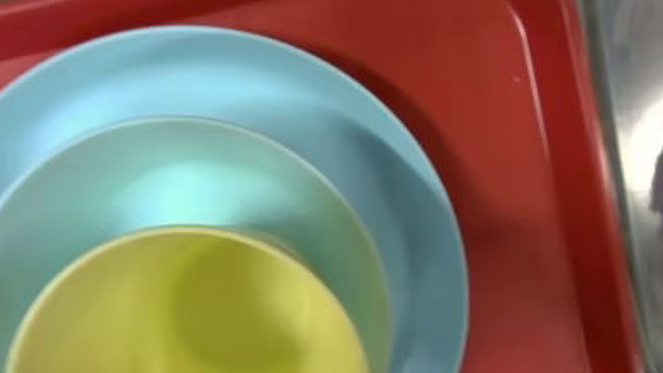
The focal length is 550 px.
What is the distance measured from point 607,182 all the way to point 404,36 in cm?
9.2

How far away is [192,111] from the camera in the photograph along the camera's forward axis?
0.20m

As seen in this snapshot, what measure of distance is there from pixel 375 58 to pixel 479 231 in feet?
0.25

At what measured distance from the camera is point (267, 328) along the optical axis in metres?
0.19

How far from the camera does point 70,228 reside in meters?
0.19

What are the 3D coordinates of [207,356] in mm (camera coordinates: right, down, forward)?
(-43, 60, 192)

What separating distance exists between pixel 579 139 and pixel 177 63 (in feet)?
0.47

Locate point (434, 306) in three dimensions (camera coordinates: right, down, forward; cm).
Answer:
(3.7, 4.3, 19.3)

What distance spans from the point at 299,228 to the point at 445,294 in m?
0.06

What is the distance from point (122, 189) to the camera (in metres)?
0.19

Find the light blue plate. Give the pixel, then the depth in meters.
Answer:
(434, 261), 0.192 meters

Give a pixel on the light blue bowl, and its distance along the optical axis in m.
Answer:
[163,77], 0.193 m

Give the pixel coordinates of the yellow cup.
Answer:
(165,363)

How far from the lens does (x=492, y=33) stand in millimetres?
205

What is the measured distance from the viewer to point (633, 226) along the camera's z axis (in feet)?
0.67

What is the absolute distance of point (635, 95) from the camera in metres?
0.20

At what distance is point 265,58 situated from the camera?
0.613ft
